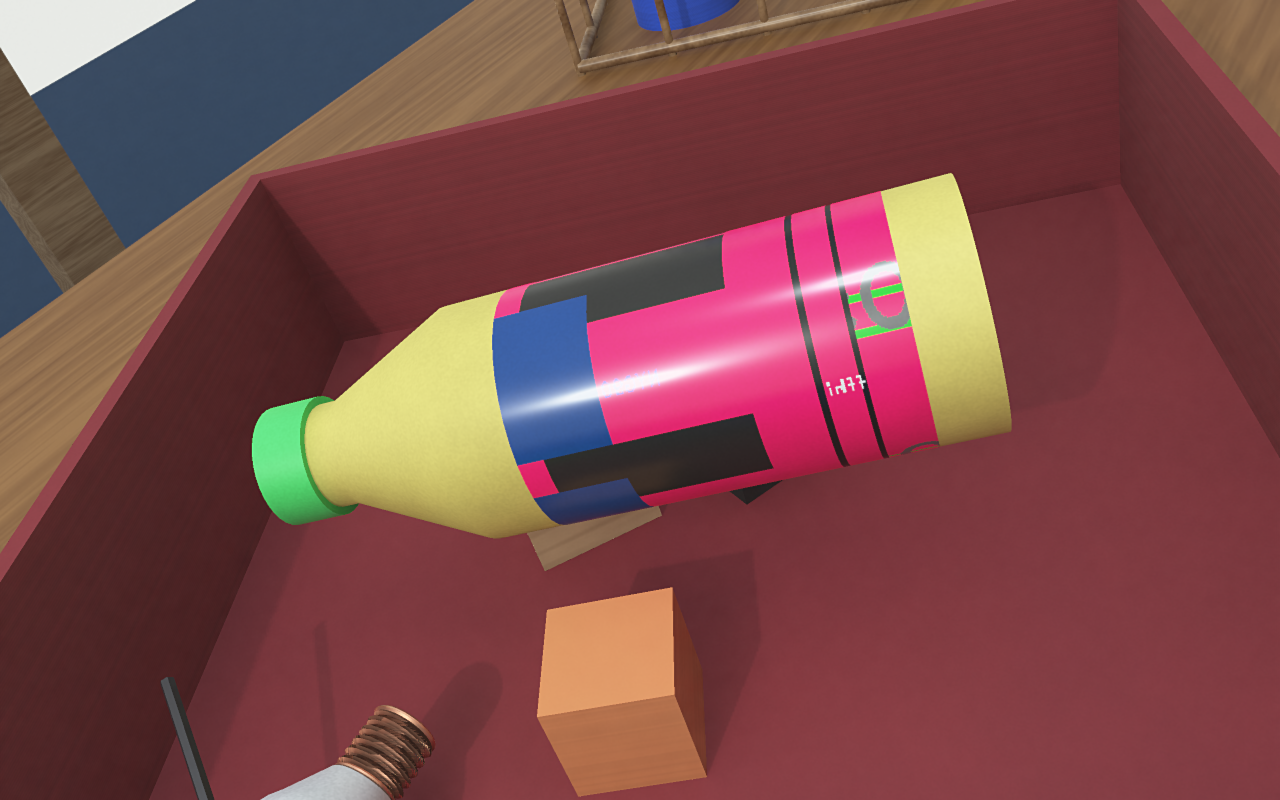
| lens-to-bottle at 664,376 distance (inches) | 9.3 |
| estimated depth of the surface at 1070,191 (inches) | 15.6 |
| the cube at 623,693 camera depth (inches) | 9.5 |
